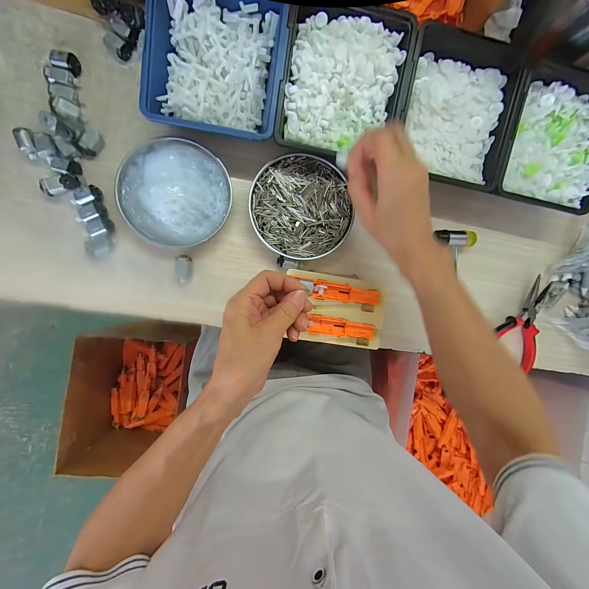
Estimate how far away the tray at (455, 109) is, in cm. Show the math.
Opposite edges: (475, 34), (441, 181)
Real size ≈ 19.0 cm
Size in the image = √((475 − 441)² + (181 − 34)²) = 151 px
Focal length ≈ 270 px
Depth = focal length × real size ÷ size in the image = 270 × 19.0 ÷ 151 = 34.0 cm
